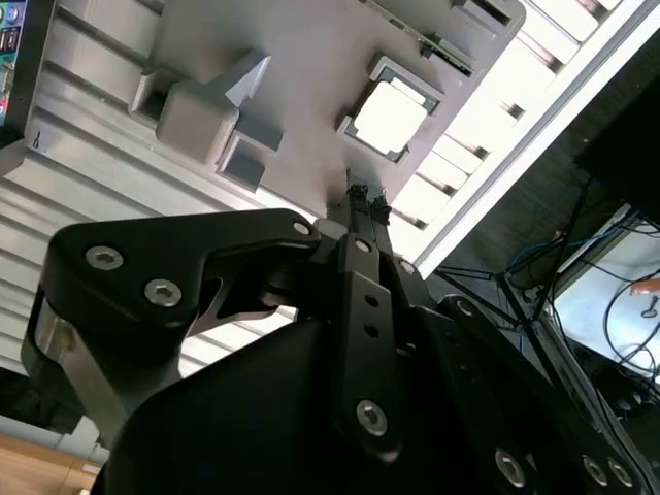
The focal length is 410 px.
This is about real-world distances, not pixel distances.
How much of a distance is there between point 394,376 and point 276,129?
27.6cm

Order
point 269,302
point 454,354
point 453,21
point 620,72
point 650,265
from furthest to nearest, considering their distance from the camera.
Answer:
point 650,265
point 620,72
point 453,21
point 269,302
point 454,354

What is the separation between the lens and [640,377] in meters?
1.561

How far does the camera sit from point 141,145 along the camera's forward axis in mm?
336

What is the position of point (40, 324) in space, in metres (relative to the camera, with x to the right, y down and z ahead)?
(-0.056, 0.015, 0.079)

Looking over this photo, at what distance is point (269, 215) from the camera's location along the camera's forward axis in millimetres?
111

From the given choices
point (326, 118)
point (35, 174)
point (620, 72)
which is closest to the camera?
point (326, 118)

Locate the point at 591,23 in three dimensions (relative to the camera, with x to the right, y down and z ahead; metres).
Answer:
(0.184, -0.156, 0.283)

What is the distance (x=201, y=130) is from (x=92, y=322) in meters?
0.128

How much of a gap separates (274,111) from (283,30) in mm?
57

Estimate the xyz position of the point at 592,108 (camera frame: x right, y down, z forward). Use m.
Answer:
(0.738, -0.382, 1.130)

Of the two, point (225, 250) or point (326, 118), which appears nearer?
point (225, 250)

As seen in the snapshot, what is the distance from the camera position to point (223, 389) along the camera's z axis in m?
0.065

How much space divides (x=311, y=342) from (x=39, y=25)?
318mm

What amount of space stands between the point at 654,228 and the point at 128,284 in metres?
1.460

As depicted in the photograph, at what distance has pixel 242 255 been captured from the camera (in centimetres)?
9.6

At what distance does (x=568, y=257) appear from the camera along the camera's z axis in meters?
1.138

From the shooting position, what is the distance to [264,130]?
12.17 inches

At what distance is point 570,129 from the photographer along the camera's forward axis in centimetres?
116.6

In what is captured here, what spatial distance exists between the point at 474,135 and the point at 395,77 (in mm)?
86

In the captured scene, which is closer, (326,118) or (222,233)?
(222,233)

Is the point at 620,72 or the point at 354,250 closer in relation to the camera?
the point at 354,250

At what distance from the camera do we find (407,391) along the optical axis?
0.081m
